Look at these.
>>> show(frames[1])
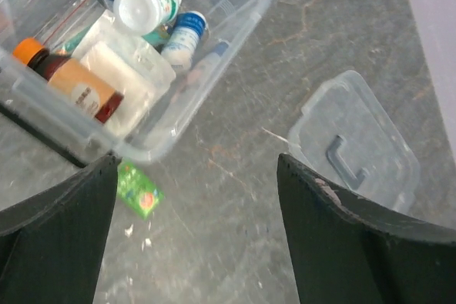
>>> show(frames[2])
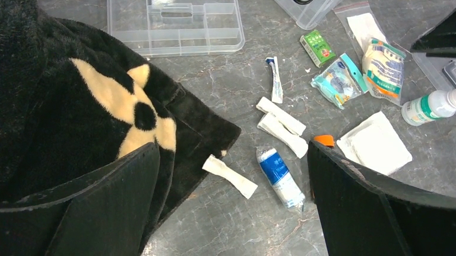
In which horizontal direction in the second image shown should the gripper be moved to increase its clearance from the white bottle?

left

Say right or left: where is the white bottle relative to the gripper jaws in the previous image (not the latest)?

left

